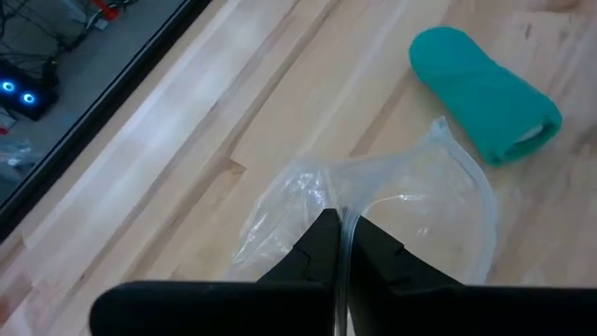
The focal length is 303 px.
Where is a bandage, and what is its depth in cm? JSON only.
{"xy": [485, 94], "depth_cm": 19.4}
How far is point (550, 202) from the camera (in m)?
0.181
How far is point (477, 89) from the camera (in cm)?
19.7
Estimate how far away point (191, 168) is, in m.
0.294
